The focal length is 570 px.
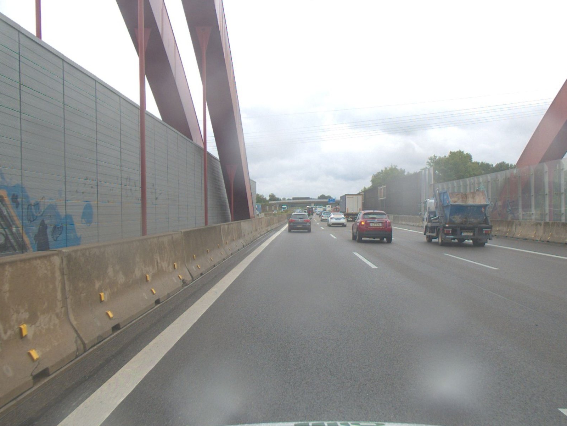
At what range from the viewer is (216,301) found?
981 cm

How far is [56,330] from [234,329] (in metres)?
2.39

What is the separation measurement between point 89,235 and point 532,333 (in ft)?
33.8

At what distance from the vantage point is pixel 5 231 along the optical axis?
32.7 feet

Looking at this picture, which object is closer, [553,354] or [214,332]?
[553,354]

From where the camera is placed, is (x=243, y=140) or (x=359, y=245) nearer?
(x=359, y=245)

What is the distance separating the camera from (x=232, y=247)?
63.5ft

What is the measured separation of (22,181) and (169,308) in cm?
378

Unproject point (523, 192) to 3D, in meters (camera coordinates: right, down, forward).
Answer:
(15.87, -1.26, 37.22)

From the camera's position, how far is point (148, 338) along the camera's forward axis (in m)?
6.92

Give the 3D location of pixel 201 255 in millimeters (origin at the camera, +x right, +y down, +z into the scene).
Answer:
(-1946, 958, 13671)

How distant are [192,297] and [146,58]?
6.90m

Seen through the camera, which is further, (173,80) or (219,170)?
(219,170)

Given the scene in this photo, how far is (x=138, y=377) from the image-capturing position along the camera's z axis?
17.7 ft

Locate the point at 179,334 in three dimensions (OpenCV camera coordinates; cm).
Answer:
(-129, 143, 715)

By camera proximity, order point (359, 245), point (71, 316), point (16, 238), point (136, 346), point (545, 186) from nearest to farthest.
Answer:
point (71, 316), point (136, 346), point (16, 238), point (359, 245), point (545, 186)

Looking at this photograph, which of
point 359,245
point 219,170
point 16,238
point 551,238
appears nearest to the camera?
point 16,238

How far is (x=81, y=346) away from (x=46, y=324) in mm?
575

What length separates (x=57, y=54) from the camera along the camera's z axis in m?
12.2

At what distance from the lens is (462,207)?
2520 cm

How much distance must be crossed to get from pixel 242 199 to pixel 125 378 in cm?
3247

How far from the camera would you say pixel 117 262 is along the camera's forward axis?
757 cm

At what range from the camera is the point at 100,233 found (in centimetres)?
1467
